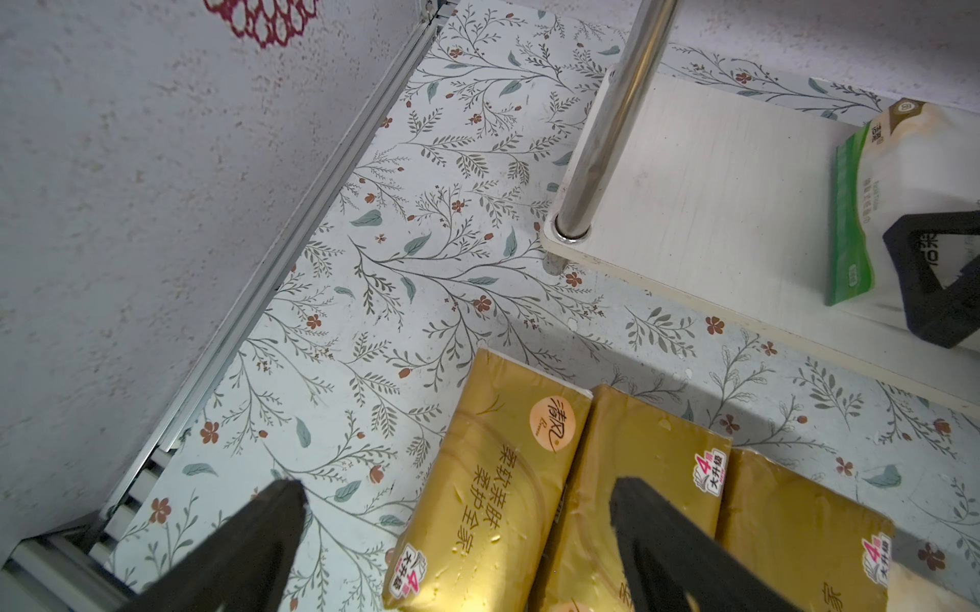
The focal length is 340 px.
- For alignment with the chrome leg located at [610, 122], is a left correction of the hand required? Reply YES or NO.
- NO
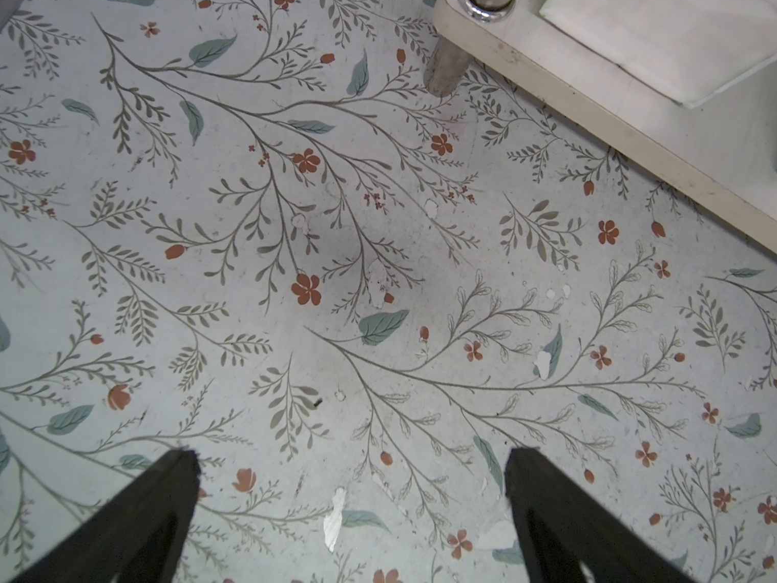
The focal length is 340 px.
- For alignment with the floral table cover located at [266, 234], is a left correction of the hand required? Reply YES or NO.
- YES
